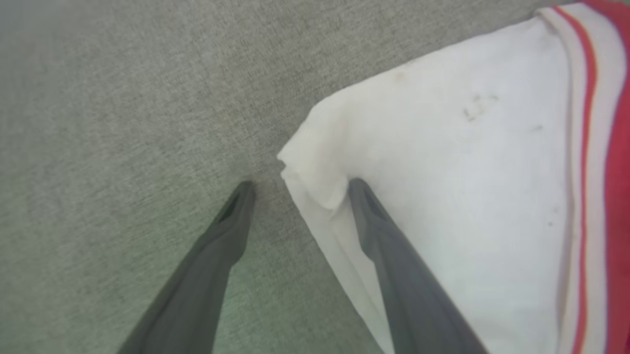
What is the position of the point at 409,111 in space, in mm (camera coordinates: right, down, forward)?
(39, -23, 96)

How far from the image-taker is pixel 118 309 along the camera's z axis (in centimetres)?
9.9

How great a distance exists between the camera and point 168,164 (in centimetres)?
10.0

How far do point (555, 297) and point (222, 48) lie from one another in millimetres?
178

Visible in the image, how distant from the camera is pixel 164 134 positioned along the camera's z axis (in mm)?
101

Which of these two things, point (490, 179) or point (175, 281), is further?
point (490, 179)

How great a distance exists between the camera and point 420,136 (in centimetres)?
9.6

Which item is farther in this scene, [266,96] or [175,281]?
[266,96]

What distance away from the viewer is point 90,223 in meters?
0.10

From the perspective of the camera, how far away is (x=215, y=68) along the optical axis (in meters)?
0.10

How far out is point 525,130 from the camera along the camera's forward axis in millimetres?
95

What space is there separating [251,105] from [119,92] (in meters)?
0.06

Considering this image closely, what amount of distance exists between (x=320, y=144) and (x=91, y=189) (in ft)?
0.33

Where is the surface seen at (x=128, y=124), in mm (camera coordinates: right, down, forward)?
(-79, -20, 102)

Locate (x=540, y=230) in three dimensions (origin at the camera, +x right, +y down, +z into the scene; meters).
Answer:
(0.094, 0.025, 0.094)

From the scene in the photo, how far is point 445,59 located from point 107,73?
14.7 cm

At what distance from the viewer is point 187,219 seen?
0.10 m

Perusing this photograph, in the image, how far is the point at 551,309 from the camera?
0.10 metres

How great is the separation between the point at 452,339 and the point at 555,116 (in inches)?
4.07

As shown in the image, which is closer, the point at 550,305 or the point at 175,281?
the point at 175,281

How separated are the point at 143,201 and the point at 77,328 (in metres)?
0.07
